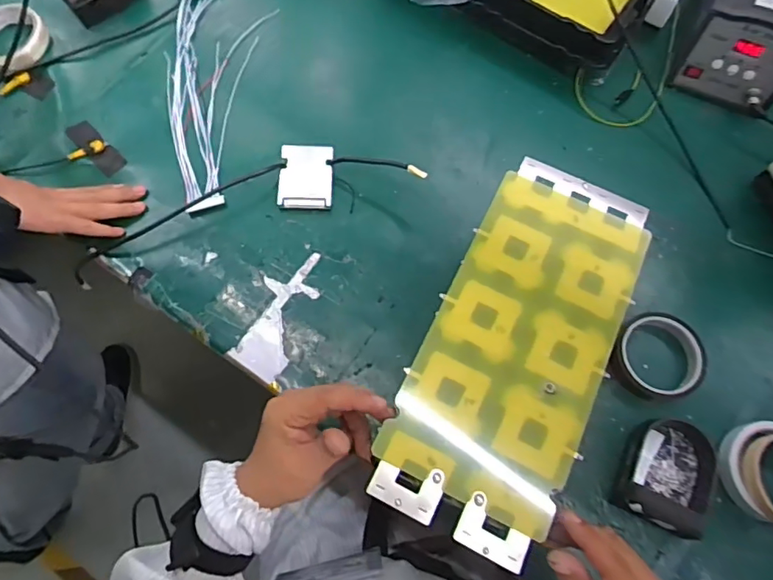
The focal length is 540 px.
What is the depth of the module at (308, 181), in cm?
64.1
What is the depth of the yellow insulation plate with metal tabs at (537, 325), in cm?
43.3
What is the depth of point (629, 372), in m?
0.565
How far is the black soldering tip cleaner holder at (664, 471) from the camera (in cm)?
54.0
